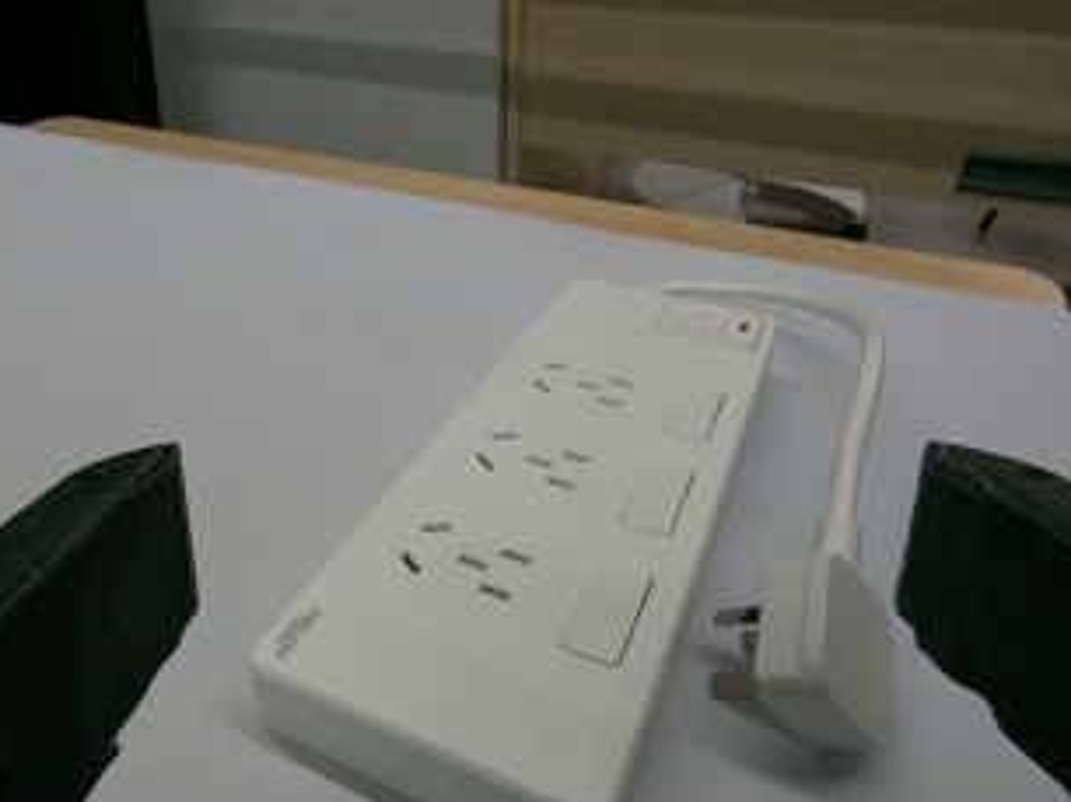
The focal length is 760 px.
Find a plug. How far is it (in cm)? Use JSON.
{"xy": [806, 649], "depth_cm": 15.7}
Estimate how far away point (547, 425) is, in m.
0.236
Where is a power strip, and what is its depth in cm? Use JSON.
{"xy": [533, 534], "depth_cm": 19.8}
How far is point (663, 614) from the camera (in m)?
0.177
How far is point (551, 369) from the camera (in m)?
0.262
